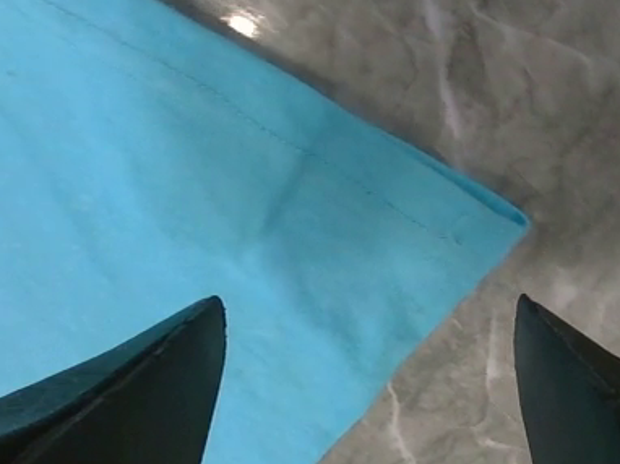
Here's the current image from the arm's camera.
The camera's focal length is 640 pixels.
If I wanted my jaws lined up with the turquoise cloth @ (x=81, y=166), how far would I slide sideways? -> 7.2 centimetres to the left
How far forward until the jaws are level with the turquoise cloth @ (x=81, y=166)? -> About 3.3 centimetres
